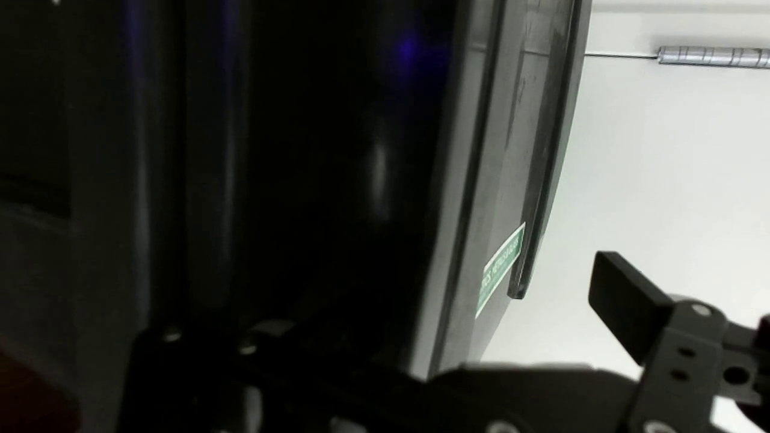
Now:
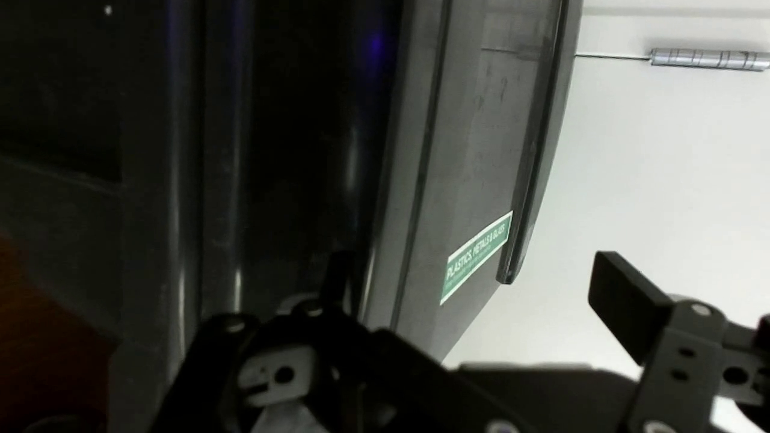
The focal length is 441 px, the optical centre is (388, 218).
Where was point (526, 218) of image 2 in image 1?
[537, 229]
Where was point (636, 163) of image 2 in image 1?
[644, 167]
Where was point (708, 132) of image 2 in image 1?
[720, 133]
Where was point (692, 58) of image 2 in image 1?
[702, 56]
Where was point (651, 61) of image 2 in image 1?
[659, 60]
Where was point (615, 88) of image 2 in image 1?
[621, 88]
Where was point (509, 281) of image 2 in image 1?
[520, 296]
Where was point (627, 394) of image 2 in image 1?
on the gripper
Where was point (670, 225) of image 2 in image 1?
[682, 231]
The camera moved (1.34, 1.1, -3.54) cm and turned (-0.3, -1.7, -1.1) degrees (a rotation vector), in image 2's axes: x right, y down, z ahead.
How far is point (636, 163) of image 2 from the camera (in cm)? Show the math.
Match in image 1: (644, 167)
Lens distortion: small
With the camera's turn undone = (644, 167) rotated by (0.3, 1.7, 1.1) degrees = (663, 169)
Parallax in x = 663 - 636 = 27 px
Pixels from centre = 663 - 388 = 275 px
Depth = (focal length · move right - pixels from centre · move ahead) / parallax = (441 · 1.34 - 275 · (-3.54)) / 27 = (590.94 - (-973.5)) / 27 = 1564.44 / 27 = 57.9 cm
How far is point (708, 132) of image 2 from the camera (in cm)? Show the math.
Match in image 1: (720, 133)
Lens distortion: small
With the camera's turn undone = (720, 133) rotated by (0.3, 1.7, 1.1) degrees = (743, 135)
Parallax in x = 743 - 708 = 35 px
Pixels from centre = 743 - 388 = 355 px
Depth = (focal length · move right - pixels from centre · move ahead) / parallax = (441 · 1.34 - 355 · (-3.54)) / 35 = (590.94 - (-1256.7)) / 35 = 1847.64 / 35 = 52.8 cm
